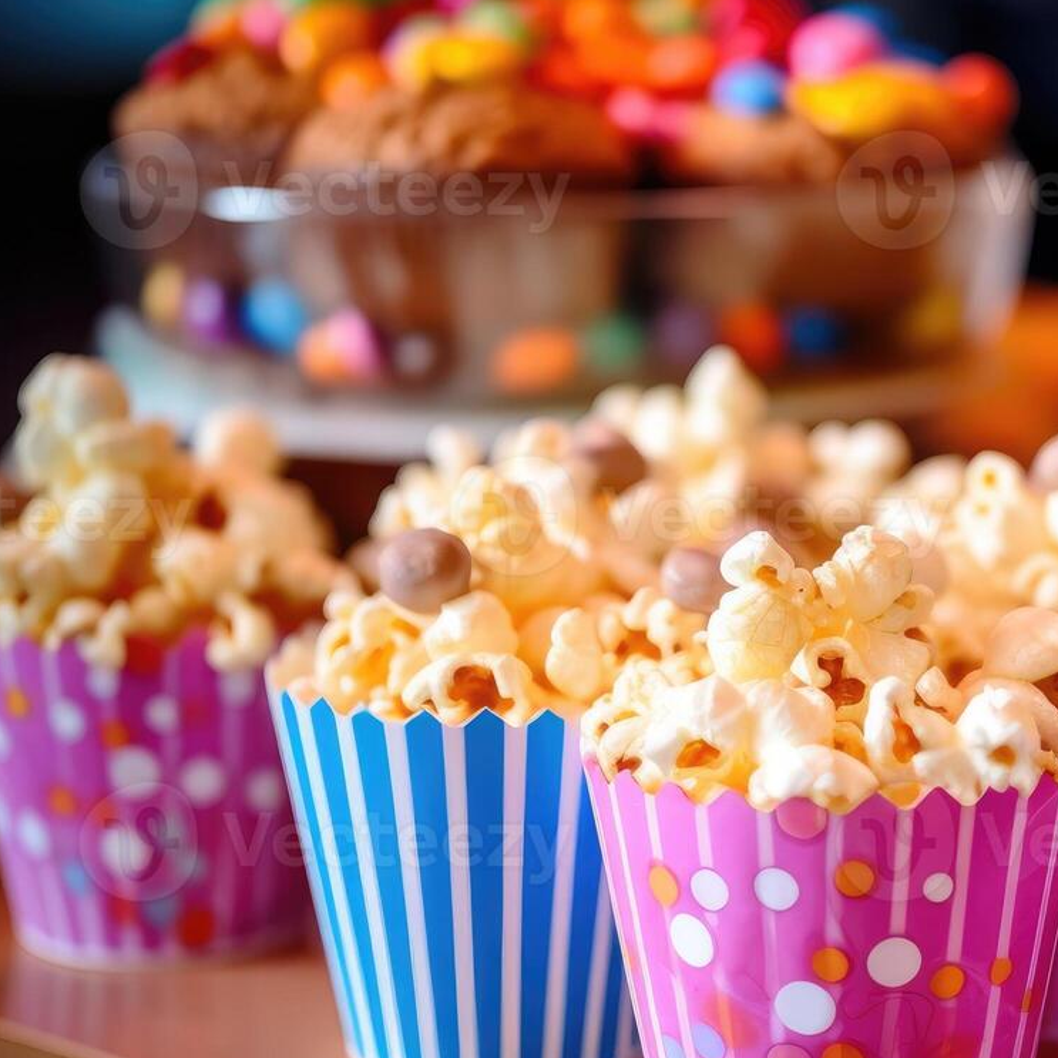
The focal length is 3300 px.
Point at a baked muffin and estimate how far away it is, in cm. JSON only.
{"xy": [463, 134], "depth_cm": 72.9}
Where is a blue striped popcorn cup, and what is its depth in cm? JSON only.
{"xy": [459, 897], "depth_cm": 57.9}
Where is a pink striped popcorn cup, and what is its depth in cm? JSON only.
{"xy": [839, 991], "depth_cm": 52.8}
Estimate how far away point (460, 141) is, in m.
0.728
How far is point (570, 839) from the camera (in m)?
0.580
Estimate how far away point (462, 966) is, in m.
0.584
